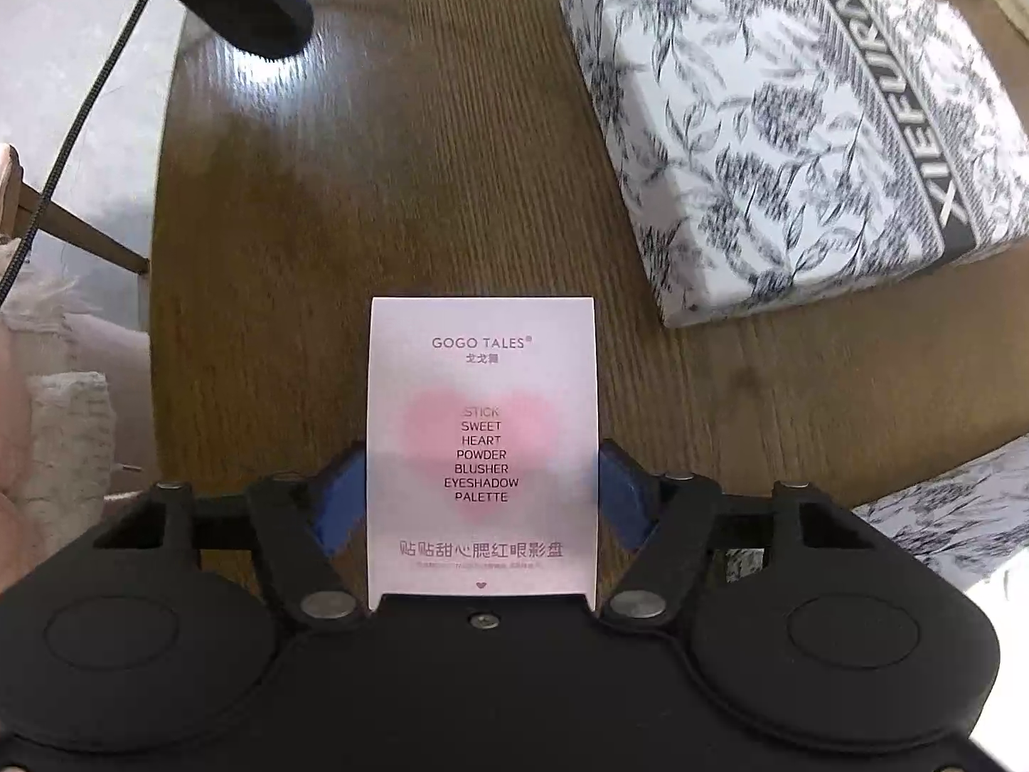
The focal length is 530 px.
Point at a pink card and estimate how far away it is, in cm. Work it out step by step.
Position in the image: (479, 388)
Endpoints: (367, 453), (596, 453)
Apparent span = 596 − 367 = 229 px
True span ≈ 5.7 cm
Distance from the camera = focal length × true span ÷ apparent span = 530 × 5.7 ÷ 229 = 13.2 cm
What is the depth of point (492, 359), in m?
0.132
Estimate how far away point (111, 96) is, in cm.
109.1
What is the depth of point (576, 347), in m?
0.134
